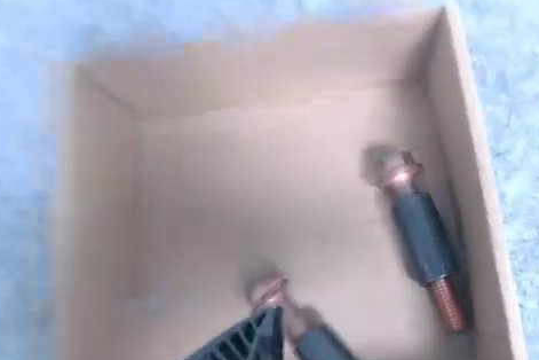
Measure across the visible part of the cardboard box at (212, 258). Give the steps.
Actual size ≈ 15.4 cm
Edge pixels: (56, 276), (501, 225)
Size in the image = √((501 − 56)² + (276 − 225)²) = 448 px
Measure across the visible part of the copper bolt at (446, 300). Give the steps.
Actual size ≈ 2.2 cm
Edge pixels: (438, 280), (459, 332)
Size in the image = √((459 − 438)² + (332 − 280)²) = 56 px
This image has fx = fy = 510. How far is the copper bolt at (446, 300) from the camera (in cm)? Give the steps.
Distance from the camera = focal length × actual size / size in the image = 510 × 2.2 / 56 = 20.0 cm
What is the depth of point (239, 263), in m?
0.23
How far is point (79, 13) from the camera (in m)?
0.27
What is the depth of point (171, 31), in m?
0.26
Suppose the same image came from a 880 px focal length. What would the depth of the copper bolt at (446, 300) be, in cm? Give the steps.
Distance from the camera = focal length × actual size / size in the image = 880 × 2.2 / 56 = 34.6 cm
